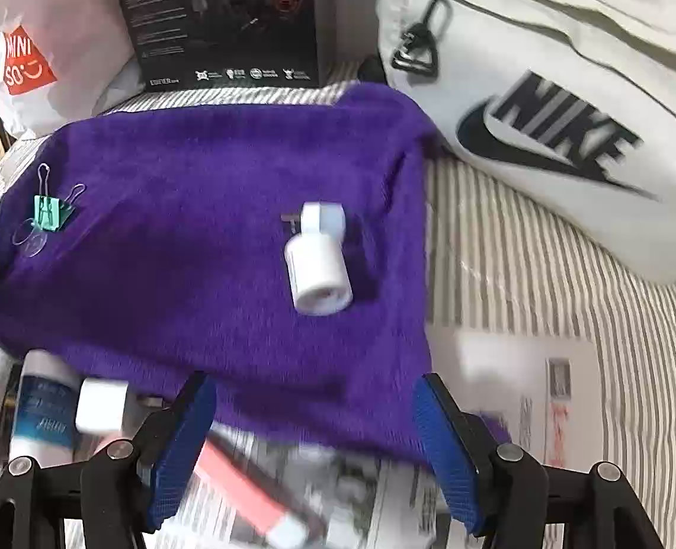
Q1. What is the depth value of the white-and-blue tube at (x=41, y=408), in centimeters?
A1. roughly 12.6cm

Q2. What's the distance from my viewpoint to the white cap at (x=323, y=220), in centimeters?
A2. roughly 19.4cm

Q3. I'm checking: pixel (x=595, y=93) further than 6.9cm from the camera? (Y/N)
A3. Y

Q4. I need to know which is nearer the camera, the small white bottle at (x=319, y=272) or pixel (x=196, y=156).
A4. the small white bottle at (x=319, y=272)

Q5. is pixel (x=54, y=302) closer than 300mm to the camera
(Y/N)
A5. Y

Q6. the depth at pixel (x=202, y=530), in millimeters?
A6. roughly 127mm

